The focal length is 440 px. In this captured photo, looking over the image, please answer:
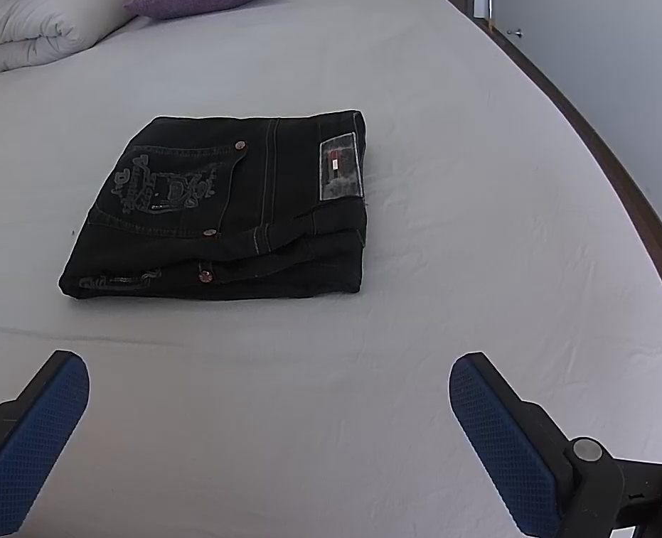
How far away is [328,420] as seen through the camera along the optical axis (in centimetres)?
26.1

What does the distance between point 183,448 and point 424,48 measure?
2.301 ft

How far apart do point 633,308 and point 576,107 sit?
1.82 m

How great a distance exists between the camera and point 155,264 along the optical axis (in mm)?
321

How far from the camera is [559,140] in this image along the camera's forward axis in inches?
18.40

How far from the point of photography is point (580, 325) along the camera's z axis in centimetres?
29.3

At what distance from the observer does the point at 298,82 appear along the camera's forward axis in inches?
23.72

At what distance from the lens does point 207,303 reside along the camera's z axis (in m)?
0.33

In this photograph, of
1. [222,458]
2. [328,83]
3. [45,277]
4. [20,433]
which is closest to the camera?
[20,433]

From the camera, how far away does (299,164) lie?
405 millimetres

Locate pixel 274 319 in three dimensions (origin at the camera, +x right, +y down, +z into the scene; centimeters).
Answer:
(-4.0, 3.6, 31.6)

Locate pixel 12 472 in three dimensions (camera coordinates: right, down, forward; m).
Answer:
(-0.060, 0.042, 0.063)

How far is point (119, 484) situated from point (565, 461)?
9.94 inches

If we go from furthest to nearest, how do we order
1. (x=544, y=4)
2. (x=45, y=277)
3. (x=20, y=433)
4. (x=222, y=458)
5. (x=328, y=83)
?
(x=544, y=4), (x=328, y=83), (x=45, y=277), (x=222, y=458), (x=20, y=433)

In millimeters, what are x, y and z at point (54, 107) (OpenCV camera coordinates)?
(-493, -287, 646)

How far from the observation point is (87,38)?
89.5 cm

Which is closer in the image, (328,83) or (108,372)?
(108,372)

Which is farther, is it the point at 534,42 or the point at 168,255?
the point at 534,42

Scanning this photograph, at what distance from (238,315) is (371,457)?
0.14 m

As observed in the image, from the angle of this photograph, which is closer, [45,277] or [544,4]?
[45,277]

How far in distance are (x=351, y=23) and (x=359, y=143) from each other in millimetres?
548

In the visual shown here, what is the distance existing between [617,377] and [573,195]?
205 mm

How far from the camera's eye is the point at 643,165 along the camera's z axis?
4.182ft
